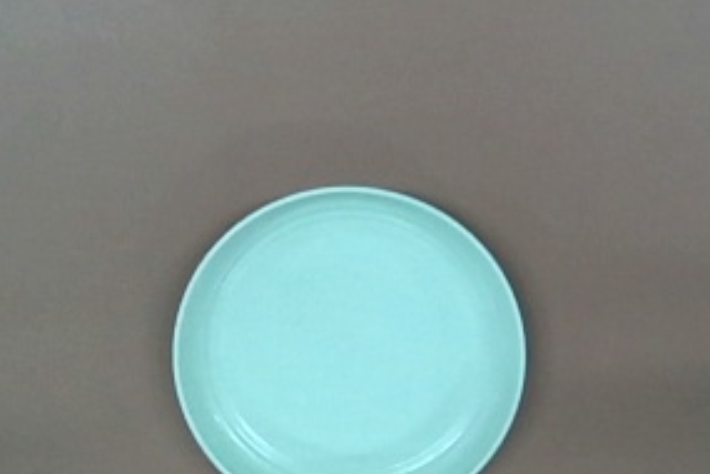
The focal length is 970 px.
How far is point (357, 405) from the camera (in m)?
0.57
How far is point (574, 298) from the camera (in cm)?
56.3
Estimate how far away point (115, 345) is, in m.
0.57
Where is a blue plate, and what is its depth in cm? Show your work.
Position in the image: (352, 338)
Opposite edges: (175, 355), (524, 355)
Apparent span = 524 − 175 = 349 px
Physical span ≈ 19.8 cm
Distance from the camera = focal length × physical span / apparent span = 970 × 19.8 / 349 = 55.0 cm
